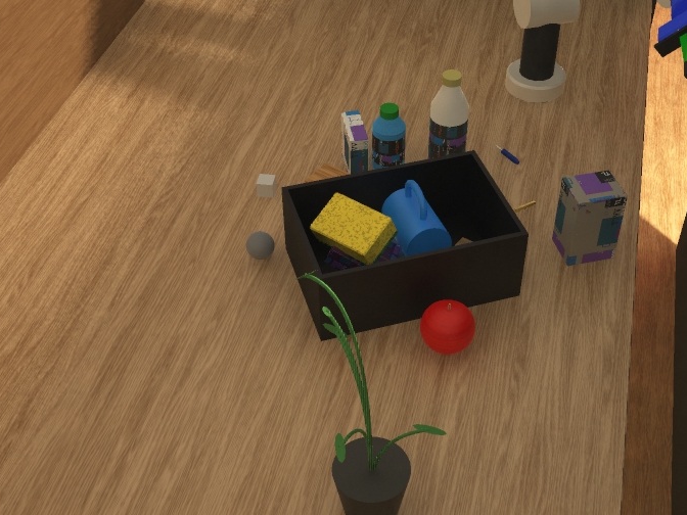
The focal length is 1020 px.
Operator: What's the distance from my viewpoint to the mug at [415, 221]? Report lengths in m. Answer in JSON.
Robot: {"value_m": 1.43}
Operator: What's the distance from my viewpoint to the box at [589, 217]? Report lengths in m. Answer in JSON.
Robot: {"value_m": 1.46}
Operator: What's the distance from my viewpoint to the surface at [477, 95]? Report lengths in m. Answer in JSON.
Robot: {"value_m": 1.85}
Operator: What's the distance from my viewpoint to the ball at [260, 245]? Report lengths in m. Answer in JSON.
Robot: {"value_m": 1.51}
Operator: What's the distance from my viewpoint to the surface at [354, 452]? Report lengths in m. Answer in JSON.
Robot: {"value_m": 1.18}
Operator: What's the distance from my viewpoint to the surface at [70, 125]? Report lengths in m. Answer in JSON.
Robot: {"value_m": 1.80}
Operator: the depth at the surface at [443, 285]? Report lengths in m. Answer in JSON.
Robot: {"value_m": 1.41}
